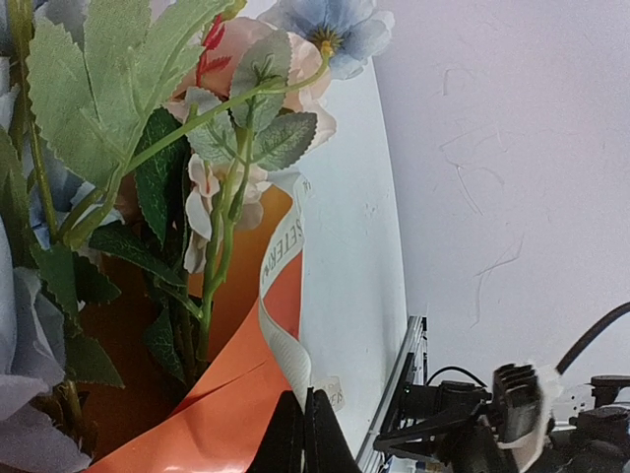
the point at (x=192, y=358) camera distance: 11.3 cm
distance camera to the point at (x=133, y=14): 5.0 cm
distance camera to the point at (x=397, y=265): 54.6 cm
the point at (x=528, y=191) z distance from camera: 48.0 cm
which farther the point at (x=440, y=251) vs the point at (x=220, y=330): the point at (x=440, y=251)
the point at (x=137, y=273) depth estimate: 11.1 cm
